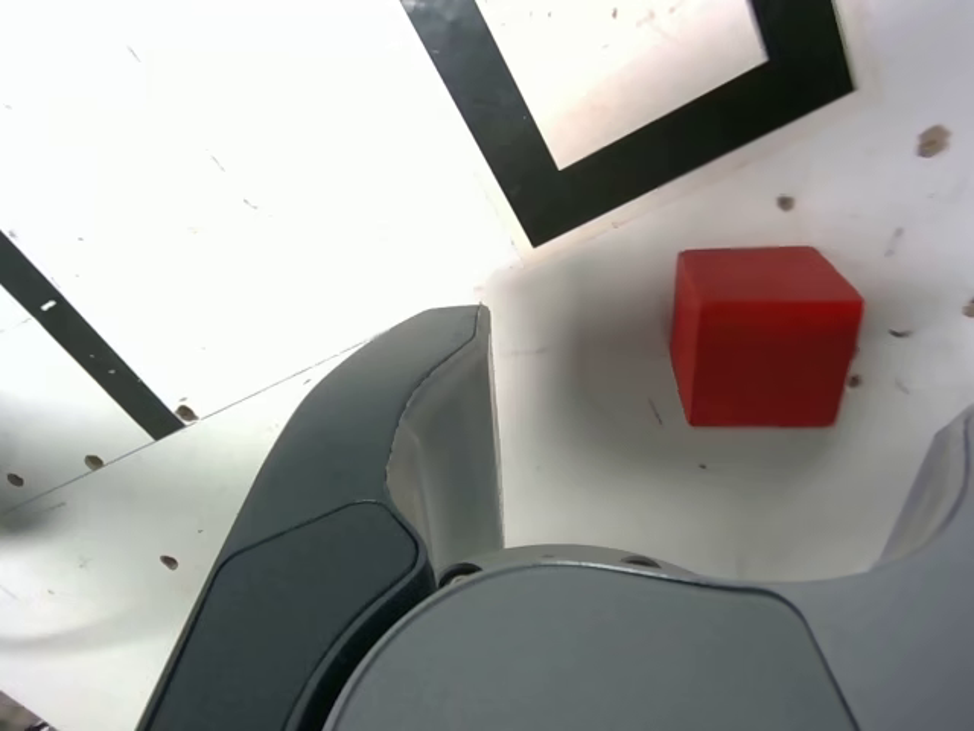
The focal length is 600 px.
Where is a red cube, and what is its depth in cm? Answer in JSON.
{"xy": [766, 319], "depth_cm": 15.0}
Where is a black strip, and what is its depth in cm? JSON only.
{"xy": [22, 280], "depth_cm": 22.6}
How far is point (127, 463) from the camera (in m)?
0.271
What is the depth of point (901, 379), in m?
0.198
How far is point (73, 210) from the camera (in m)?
0.208
